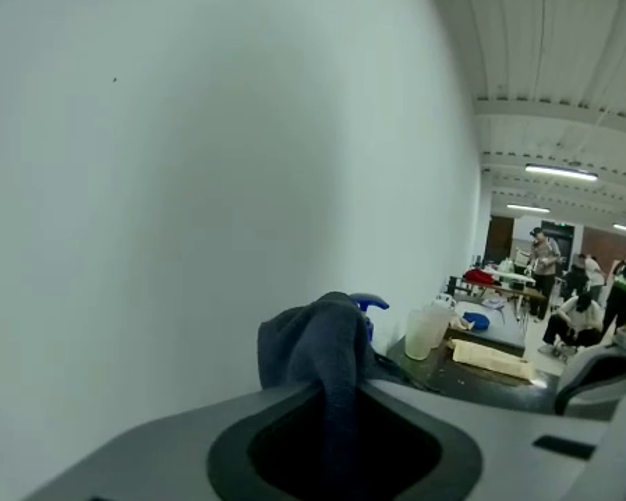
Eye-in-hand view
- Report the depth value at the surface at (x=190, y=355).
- 0.17m, roughly.
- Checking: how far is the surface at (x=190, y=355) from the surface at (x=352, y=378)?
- Roughly 0.16m.
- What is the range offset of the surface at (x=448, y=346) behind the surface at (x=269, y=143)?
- Around 0.25m deeper.
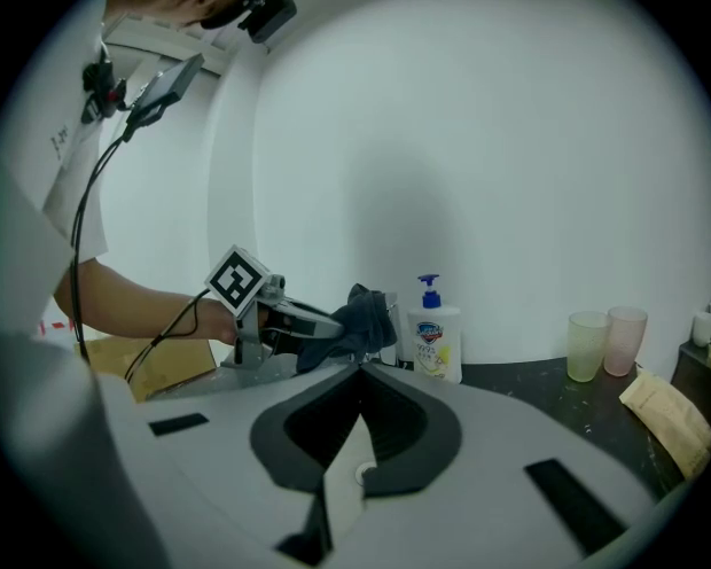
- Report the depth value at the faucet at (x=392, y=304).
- 0.34m, roughly.
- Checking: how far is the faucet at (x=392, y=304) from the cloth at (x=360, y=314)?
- Roughly 0.12m.
